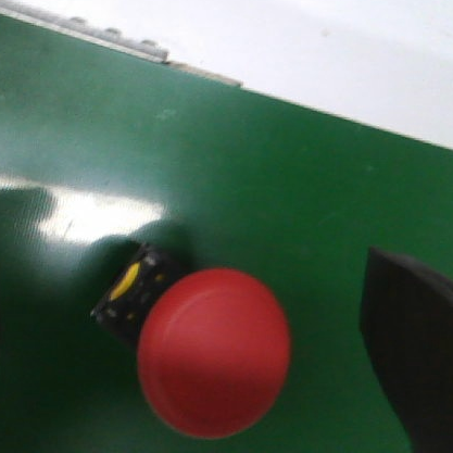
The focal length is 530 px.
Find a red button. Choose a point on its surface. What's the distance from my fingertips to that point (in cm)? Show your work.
Where the fingertips would meet: pixel (178, 322), depth ≈ 11.6 cm
Red button: pixel (214, 347), depth ≈ 12.9 cm
Ahead = object depth - fingertip depth = 12.9 - 11.6 = 1.3 cm
Right of the fingertips ≈ 0.9 cm
Down from the fingertips ≈ 0.9 cm
Total distance = sqrt(ahead^2 + right^2 + down^2) = sqrt(1.3^2 + 0.9^2 + 0.9^2) = 1.8 cm
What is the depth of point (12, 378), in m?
0.184
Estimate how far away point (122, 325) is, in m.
0.174
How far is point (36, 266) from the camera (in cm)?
18.8
